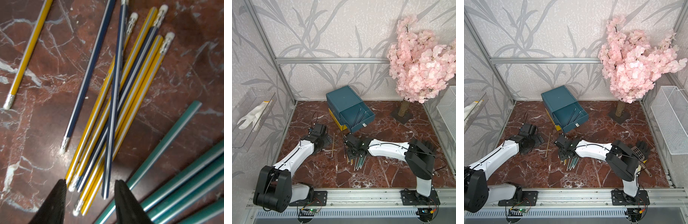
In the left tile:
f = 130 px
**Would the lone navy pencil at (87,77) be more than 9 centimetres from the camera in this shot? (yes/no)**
yes

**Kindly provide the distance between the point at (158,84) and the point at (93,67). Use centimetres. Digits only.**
6.6

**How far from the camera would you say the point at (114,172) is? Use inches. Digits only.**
5.3

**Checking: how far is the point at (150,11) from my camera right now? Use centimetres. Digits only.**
12.6

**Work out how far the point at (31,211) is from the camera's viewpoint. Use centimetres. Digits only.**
13.7

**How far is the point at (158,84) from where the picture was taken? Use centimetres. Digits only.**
13.2

